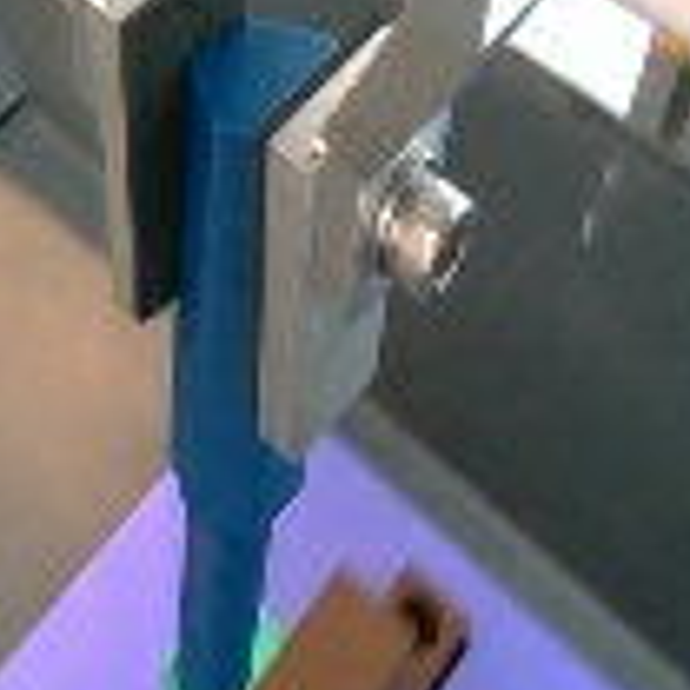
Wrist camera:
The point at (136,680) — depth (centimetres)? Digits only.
38.3

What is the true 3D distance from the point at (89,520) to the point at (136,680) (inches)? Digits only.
4.3

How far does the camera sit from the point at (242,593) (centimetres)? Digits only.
18.3

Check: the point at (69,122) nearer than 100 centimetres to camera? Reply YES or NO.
YES

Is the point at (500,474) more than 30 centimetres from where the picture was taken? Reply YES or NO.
YES

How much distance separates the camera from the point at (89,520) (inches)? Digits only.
18.8

